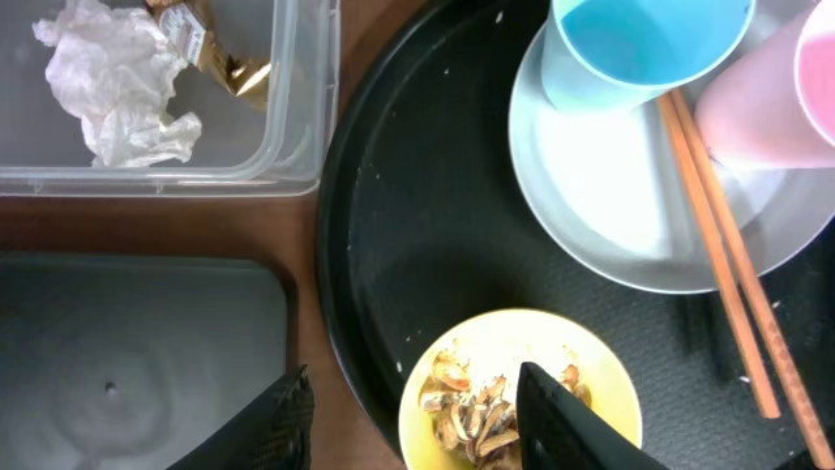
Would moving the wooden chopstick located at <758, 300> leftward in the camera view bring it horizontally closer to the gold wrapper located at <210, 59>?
yes

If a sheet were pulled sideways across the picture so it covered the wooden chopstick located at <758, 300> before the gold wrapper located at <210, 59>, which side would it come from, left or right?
right

